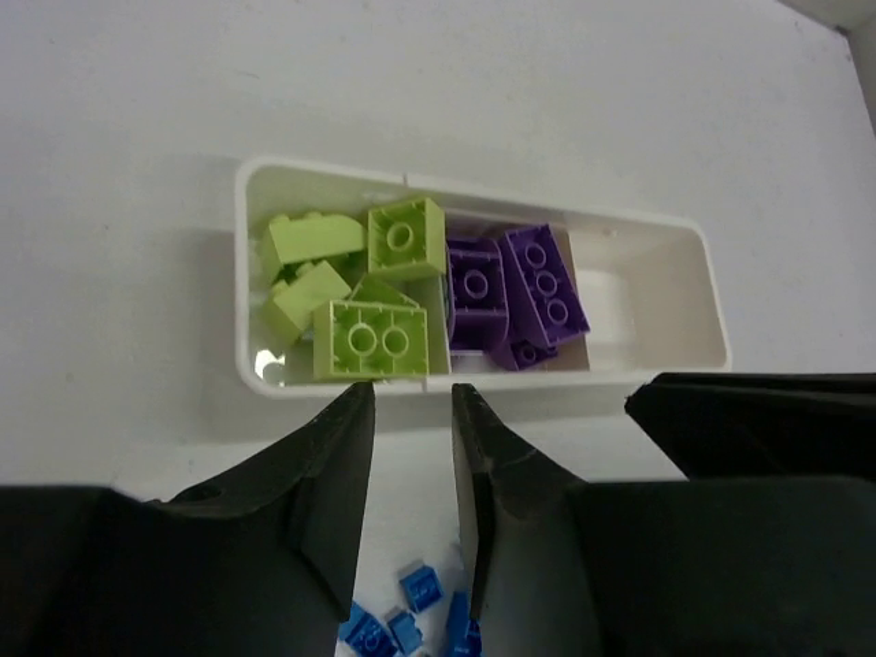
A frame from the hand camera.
which is tinier in reality, the purple brick at (x=545, y=308) or the small blue brick at (x=420, y=585)? Answer: The small blue brick
The small blue brick at (x=420, y=585) is fixed in place; which horizontal direction should the yellow-green lego at (x=288, y=311) be shifted to reach it? Answer: Right
Should the small blue brick at (x=420, y=585) go down or up in the frame in order to reach the purple brick at (x=545, y=308)? Answer: Up
Which direction, right or left, gets the purple brick at (x=545, y=308) over to the green brick at (x=363, y=341)? Answer: Left
On screen, must the green brick at (x=363, y=341) move down or up to reach the small blue brick at (x=420, y=585)? Answer: Down
Looking at the picture, is the small blue brick at (x=420, y=585) down or up from the yellow-green lego at (x=288, y=311)? Just say which. Answer: Down
